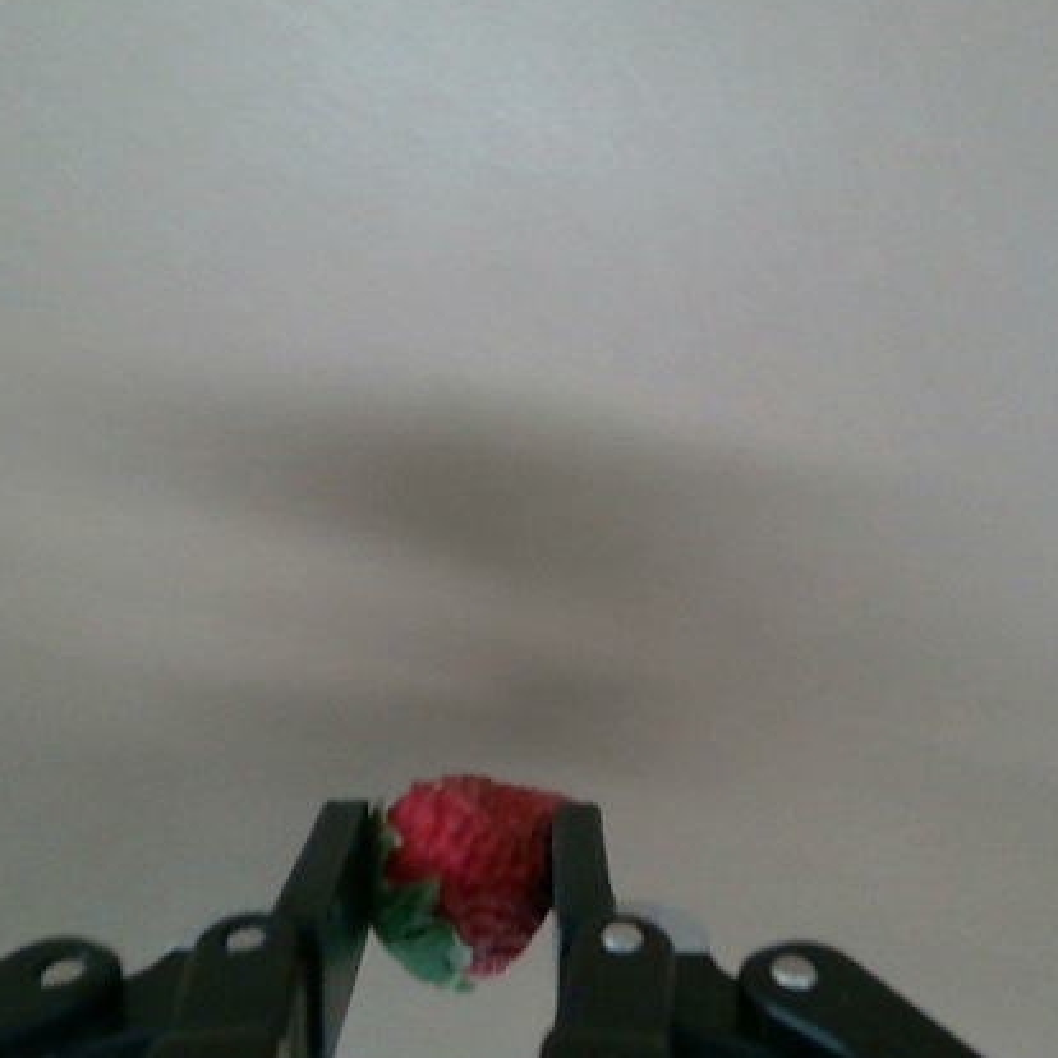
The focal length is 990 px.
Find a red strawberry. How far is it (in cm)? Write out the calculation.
Position in the image: (463, 885)
Edge pixels: (444, 984), (474, 779)
Apparent span = √((474 - 444)² + (984 - 779)²) = 207 px
Physical span ≈ 3.0 cm
Distance from the camera = focal length · physical span / apparent span = 990 · 3.0 / 207 = 14.3 cm
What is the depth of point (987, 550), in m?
0.285
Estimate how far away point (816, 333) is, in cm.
27.0
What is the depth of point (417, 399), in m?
0.271
